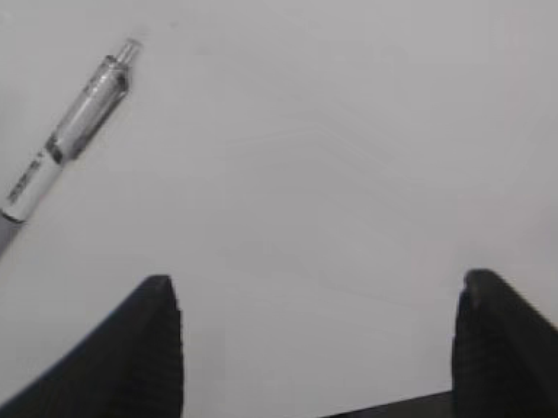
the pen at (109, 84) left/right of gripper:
left
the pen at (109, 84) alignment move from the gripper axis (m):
0.086 to the left, 0.033 down
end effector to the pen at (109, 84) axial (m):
0.200
